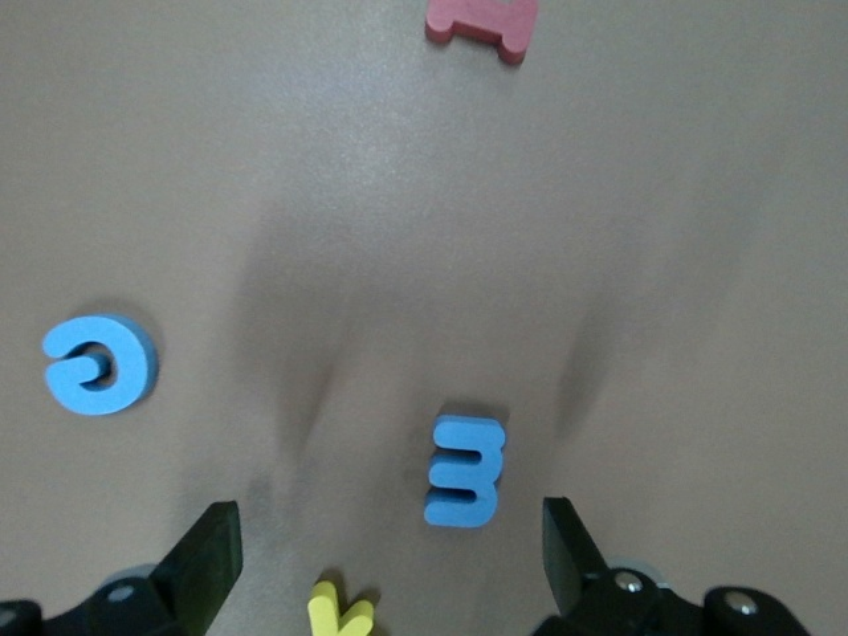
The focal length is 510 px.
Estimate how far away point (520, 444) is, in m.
0.176
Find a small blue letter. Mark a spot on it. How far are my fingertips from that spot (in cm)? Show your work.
Where the fingertips would meet: pixel (392, 506), depth ≈ 16.4 cm
Small blue letter: pixel (72, 378), depth ≈ 15.8 cm
Ahead = object depth − fingertip depth = 15.8 − 16.4 = -0.6 cm
Right of the fingertips ≈ -10.0 cm
Down from the fingertips ≈ -4.2 cm
Straight-line distance = √(ahead² + right² + down²) = √((-0.6)² + (-10.0)² + (-4.2)²) = 10.9 cm
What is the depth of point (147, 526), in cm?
17.3
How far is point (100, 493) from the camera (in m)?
0.170
